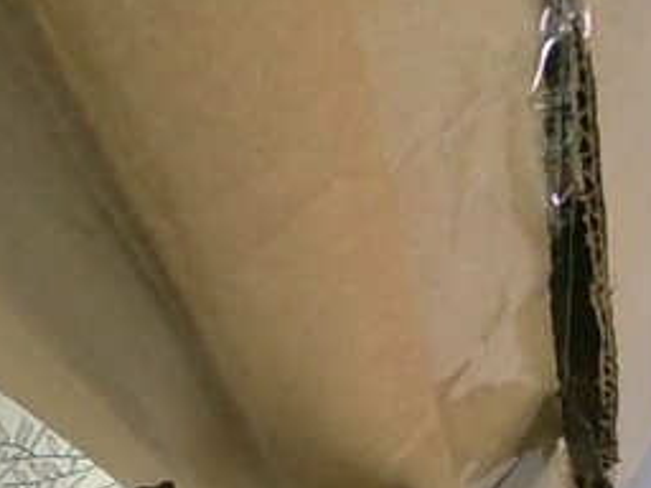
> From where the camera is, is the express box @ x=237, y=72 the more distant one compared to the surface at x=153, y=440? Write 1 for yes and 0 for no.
0
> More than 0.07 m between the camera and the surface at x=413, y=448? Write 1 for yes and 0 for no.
1
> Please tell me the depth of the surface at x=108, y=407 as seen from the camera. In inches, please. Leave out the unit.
6.1
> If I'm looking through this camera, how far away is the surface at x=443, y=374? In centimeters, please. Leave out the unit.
13.4
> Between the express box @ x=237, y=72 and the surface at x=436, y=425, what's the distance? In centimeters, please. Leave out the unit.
6.9
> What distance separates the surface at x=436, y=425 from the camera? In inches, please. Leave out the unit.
5.5
